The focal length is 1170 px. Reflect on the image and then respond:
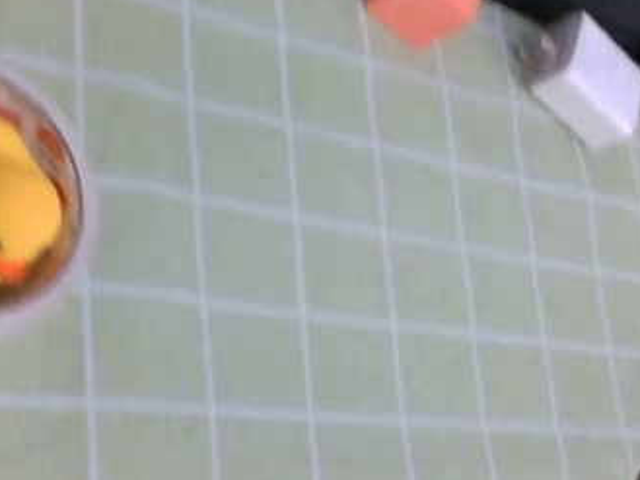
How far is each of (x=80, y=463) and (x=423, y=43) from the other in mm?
268

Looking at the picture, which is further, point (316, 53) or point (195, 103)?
point (316, 53)

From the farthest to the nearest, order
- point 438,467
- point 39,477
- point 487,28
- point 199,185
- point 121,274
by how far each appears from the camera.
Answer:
point 487,28 > point 438,467 > point 199,185 > point 121,274 > point 39,477

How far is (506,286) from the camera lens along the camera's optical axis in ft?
1.777

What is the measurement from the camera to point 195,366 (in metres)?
0.411

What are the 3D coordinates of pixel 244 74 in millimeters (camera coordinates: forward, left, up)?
(470, 30, 66)

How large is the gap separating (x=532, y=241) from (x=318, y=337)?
154 mm

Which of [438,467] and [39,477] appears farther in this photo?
[438,467]

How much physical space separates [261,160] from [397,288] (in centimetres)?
8.2

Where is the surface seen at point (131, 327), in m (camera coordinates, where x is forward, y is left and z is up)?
(0.398, 0.064, -0.030)

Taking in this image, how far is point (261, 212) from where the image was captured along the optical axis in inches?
17.85

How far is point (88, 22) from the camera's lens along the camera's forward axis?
0.426 m

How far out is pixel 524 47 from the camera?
60.7cm

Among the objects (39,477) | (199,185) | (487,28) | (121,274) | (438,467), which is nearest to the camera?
(39,477)

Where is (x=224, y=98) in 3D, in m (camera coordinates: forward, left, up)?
(0.459, 0.037, 0.056)

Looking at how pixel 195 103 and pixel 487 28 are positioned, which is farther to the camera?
pixel 487 28

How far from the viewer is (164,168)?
0.429 meters

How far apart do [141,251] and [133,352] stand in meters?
0.037

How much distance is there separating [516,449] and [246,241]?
6.32 inches

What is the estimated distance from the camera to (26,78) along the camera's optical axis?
0.393 m

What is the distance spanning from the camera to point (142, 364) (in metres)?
0.396

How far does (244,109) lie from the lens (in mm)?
464

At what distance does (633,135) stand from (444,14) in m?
0.178
